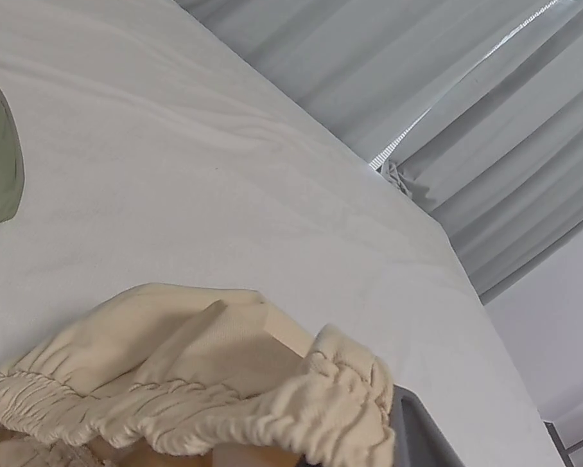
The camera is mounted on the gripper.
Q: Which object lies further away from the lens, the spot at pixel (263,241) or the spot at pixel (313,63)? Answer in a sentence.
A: The more distant is the spot at pixel (313,63).
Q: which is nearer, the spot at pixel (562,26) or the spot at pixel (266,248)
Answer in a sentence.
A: The spot at pixel (266,248) is closer to the camera.
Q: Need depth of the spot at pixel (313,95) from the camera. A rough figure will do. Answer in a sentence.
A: It's roughly 1171 mm from the lens.
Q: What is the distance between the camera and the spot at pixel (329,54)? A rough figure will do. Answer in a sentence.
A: The camera is 1068 mm from the spot at pixel (329,54).
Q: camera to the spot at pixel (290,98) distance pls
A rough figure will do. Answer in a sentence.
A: It's 1179 mm away.
